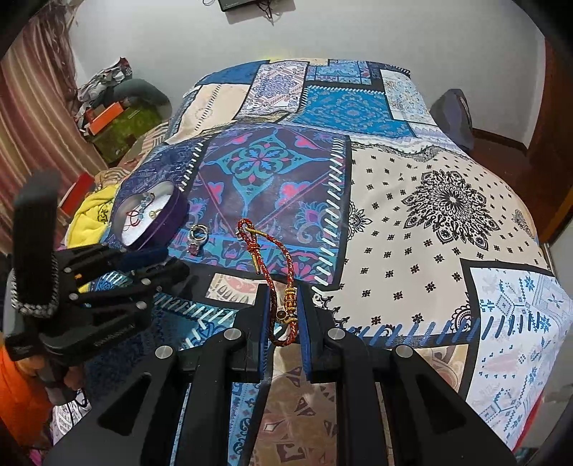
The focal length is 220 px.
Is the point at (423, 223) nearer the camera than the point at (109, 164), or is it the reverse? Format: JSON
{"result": "point at (423, 223)"}
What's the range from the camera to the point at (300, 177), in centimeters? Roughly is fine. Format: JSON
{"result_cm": 23}
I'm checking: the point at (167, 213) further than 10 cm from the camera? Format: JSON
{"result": true}
